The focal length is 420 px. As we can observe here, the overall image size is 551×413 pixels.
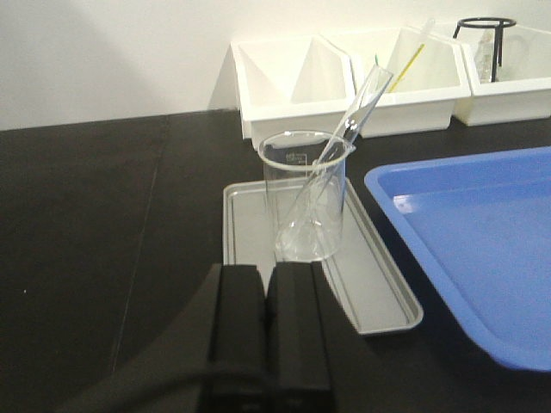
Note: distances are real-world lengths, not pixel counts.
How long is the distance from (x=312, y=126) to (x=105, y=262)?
0.319 metres

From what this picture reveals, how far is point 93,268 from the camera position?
1.297ft

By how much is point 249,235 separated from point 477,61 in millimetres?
485

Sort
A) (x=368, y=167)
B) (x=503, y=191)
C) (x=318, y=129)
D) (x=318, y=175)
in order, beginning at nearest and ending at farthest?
(x=318, y=175)
(x=503, y=191)
(x=368, y=167)
(x=318, y=129)

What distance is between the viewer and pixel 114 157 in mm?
616

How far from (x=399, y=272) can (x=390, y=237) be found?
5.7cm

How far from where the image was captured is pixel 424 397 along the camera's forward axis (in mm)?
260

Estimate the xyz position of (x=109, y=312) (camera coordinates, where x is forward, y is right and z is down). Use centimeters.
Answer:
(34.4, -12.1, 10.0)

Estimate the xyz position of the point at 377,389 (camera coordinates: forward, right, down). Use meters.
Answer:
(0.070, 0.019, 0.033)

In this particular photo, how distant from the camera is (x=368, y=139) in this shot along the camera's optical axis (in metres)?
0.599

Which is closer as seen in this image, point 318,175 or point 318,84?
point 318,175

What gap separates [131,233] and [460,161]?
0.354m

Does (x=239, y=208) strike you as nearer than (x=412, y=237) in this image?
No

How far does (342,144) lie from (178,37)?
460mm

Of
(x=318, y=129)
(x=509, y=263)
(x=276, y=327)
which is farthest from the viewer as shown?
(x=318, y=129)

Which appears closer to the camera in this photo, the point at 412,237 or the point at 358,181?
the point at 412,237

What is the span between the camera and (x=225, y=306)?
0.312ft

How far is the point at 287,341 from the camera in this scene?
3.22 inches

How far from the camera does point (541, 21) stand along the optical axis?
76.9cm

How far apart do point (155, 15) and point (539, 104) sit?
59.3cm

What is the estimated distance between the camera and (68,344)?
319mm

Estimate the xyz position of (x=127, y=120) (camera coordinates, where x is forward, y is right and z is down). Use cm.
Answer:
(75.6, -23.5, -12.0)

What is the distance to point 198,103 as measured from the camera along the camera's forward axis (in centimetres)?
76.4
